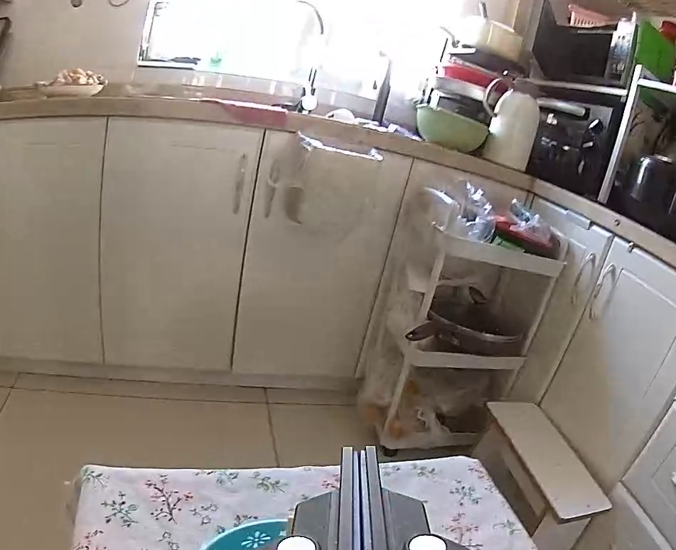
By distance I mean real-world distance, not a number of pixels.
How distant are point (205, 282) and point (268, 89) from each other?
30.23 inches

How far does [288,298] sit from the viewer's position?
3.730 feet

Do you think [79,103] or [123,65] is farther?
[123,65]

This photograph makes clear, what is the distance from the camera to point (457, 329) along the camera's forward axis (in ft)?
3.256

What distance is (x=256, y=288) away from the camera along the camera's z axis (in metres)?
1.106

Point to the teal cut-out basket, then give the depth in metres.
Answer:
(225, 546), 0.213 metres

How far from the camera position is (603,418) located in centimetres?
80.6

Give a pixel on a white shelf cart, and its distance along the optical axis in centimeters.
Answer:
(467, 343), 99.9 centimeters

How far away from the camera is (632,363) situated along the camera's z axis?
2.479 ft

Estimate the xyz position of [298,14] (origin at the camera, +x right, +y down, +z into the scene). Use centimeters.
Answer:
(-14.1, -93.9, 136.1)

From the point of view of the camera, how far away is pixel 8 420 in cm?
87.2

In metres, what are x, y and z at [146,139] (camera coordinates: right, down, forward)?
(-0.430, -0.323, 0.899)

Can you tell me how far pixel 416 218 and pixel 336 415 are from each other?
2.014ft

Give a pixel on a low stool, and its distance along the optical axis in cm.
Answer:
(552, 464), 80.2 cm

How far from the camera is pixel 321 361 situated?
124.3 centimetres

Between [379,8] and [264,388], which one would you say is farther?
[379,8]

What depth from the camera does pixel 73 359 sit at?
1.061 metres

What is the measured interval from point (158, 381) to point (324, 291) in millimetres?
543

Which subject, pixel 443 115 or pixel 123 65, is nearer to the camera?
pixel 443 115

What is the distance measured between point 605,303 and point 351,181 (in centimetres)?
62.8
